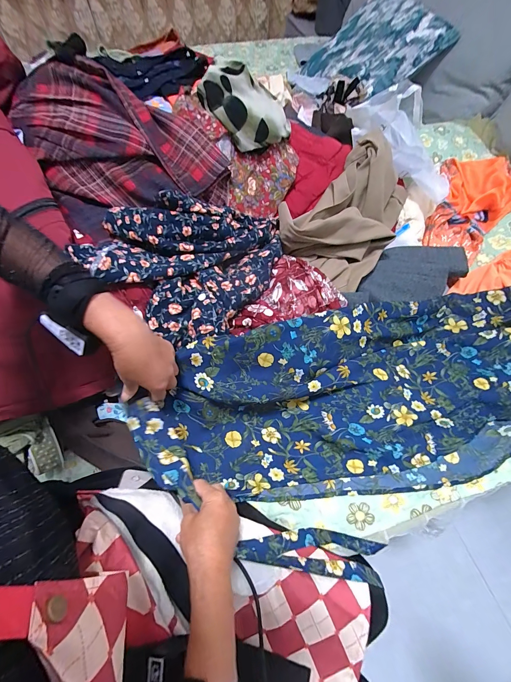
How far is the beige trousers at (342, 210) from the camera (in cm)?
58.4
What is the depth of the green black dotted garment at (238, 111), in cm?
57.9
